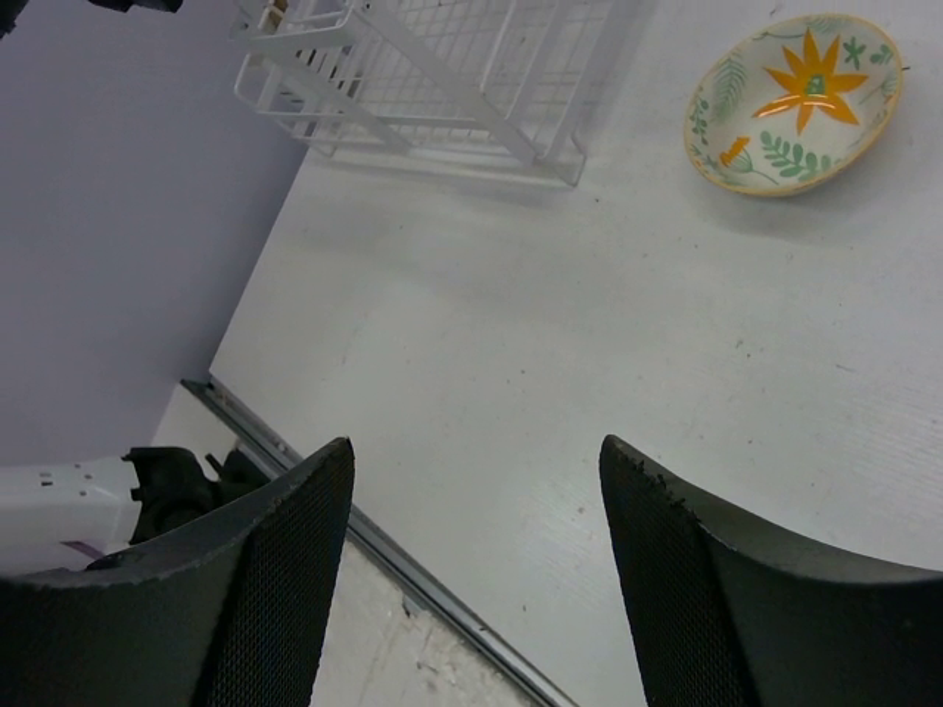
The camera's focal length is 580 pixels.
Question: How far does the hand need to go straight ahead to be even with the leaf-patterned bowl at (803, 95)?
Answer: Something like 30 cm.

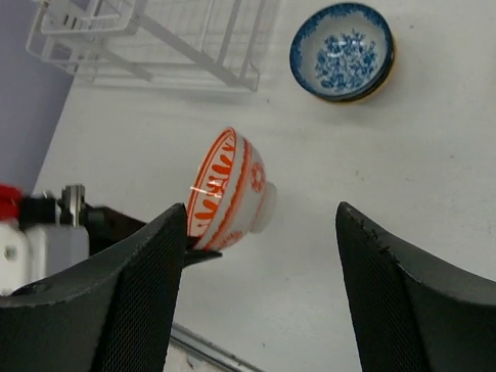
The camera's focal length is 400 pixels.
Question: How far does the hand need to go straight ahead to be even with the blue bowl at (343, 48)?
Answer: Something like 34 cm.

